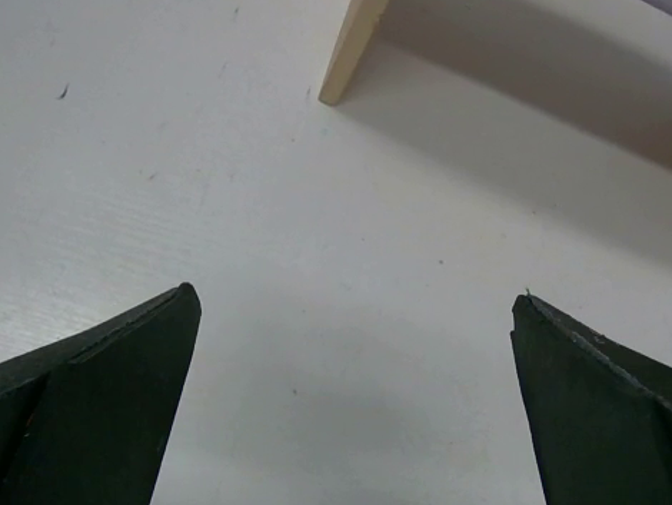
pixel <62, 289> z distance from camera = 12.9 inches
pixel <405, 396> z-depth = 14.3 inches
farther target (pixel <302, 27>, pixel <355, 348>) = pixel <302, 27>
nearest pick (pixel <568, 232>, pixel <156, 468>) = pixel <156, 468>
